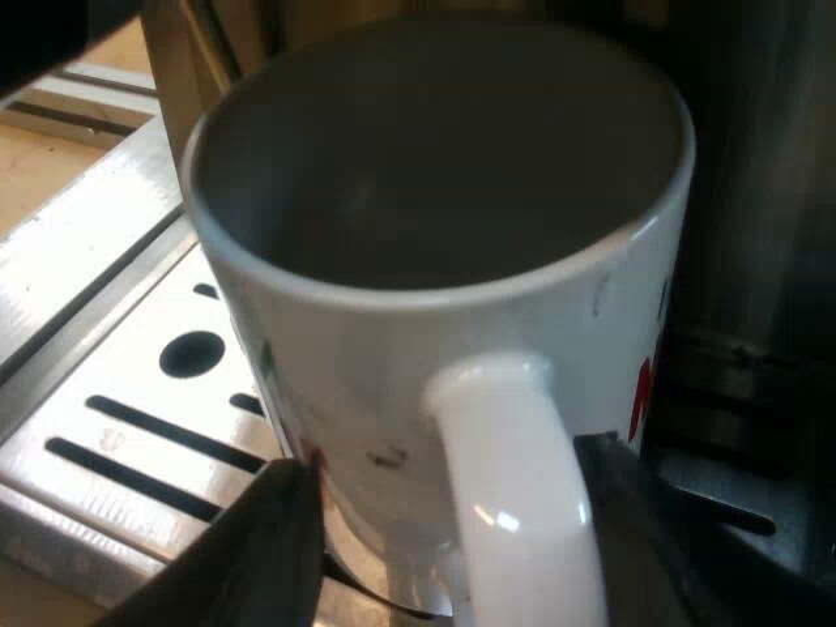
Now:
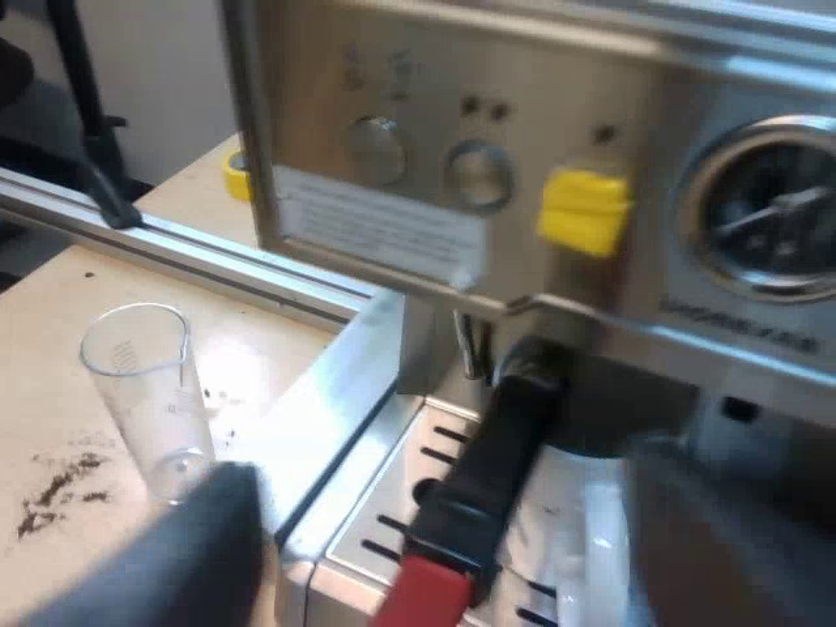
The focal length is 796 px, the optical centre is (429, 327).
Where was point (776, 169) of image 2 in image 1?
out of view
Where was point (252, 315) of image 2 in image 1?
[59, 150]
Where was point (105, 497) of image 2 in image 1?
out of view
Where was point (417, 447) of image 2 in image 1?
[189, 288]
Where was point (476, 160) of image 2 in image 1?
out of view
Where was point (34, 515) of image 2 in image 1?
out of view
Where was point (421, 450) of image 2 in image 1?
[195, 291]
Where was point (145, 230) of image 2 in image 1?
out of view
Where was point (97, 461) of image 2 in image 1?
out of view
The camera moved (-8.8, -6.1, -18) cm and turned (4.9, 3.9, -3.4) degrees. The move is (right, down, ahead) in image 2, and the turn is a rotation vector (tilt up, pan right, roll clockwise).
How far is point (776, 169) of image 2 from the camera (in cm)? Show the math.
In image 1: out of view, so can't triangulate
Depth by eye: about 18.0 cm
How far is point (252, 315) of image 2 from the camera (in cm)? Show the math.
In image 1: (59, 150)
Lens distortion: small
Corrected for the turn = (59, 150) rotated by (-4.9, -3.9, 3.4) degrees = (7, 192)
Disparity in x = 7 - 252 = -245 px
Pixels from centre = 7 - 429 = -422 px
Depth = (focal length * move right - pixels from centre * move ahead) / disparity = (796 * (-8.8) - (-422) * (-18)) / (-245) = (-7004.8 - 7596) / (-245) = -14600.8 / (-245) = 59.6 cm
